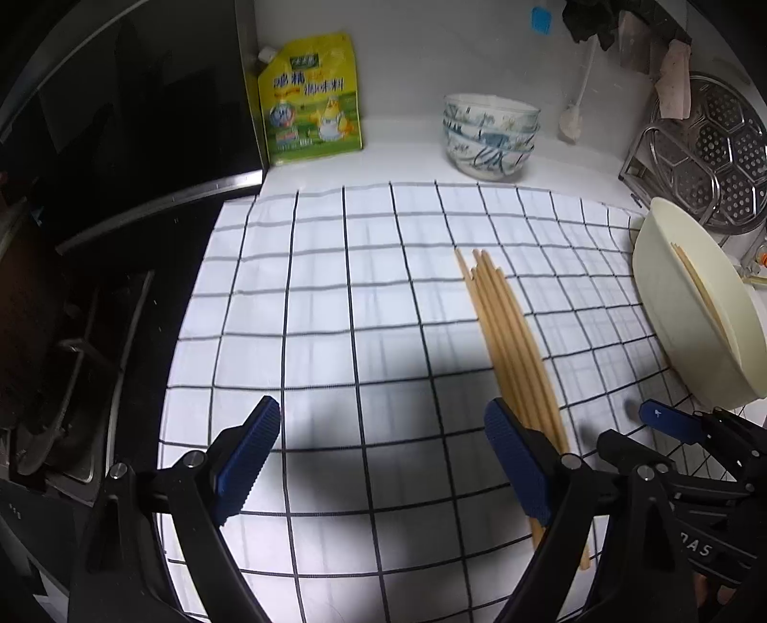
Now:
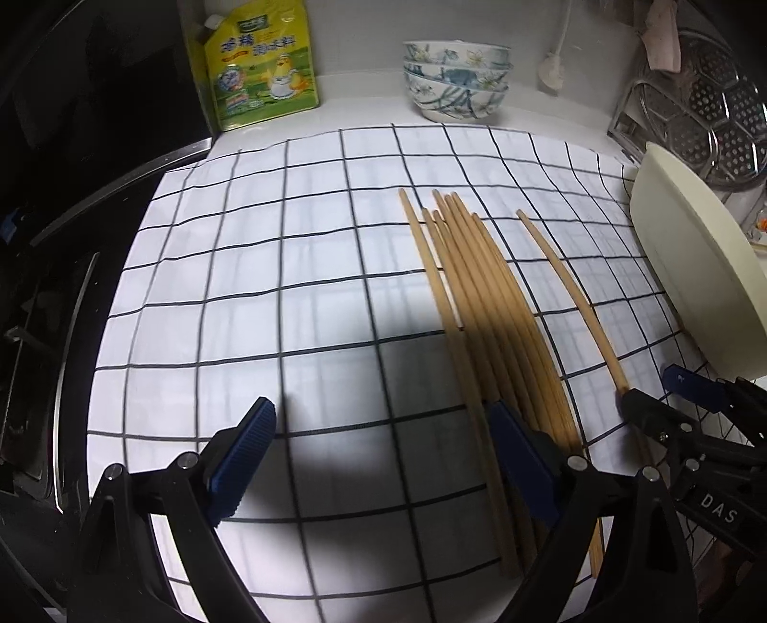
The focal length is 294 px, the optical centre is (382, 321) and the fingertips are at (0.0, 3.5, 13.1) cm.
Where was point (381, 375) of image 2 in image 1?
[435, 402]
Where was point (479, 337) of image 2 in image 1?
[504, 375]
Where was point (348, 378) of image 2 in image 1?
[410, 404]
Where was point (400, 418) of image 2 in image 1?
[448, 434]
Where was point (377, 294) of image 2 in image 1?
[431, 339]
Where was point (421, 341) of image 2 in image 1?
[464, 377]
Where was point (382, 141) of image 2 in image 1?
[427, 198]
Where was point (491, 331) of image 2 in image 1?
[513, 370]
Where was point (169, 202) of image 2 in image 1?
[233, 236]
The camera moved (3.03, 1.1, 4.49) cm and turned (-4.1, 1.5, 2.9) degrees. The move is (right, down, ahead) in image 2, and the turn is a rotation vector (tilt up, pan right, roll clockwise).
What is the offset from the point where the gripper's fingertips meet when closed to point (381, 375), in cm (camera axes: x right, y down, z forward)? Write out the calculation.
Match in image 1: (435, 402)
Lens distortion: small
Without the rotation = (435, 402) rotated by (4.1, -1.5, -2.9) degrees = (430, 377)
Disparity in x = 430 - 381 = 49 px
Pixels from centre = 430 - 382 = 48 px
Depth = (focal length × move right - pixels from centre × move ahead) / disparity = (294 × 3.03 - 48 × 4.49) / 49 = (890.82 - 215.52) / 49 = 675.3 / 49 = 13.8 cm
Right of the camera = (x - centre x) × depth / focal length = (381 - 382) × 13.8 / 294 = 0.0 cm
Down from the camera = (y - centre y) × depth / focal length = (375 - 321) × 13.8 / 294 = 2.5 cm
Offset = (right, down, depth) - fingertips = (0.0, 2.5, 13.8) - (0.0, 3.5, 13.1) = (0.0, -1.0, 0.7) cm
Between the fingers? maybe
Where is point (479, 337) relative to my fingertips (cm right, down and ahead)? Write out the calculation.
Match in image 1: (504, 375)
Lens distortion: too large to triangulate
Estimated depth ≈ 14.2 cm
Right of the camera ≈ 4.9 cm
Down from the camera ≈ 0.8 cm
Offset = (right, down, depth) - fingertips = (4.9, 0.8, 14.2) - (0.0, 3.5, 13.1) = (4.9, -2.7, 1.1) cm
Between the fingers? no
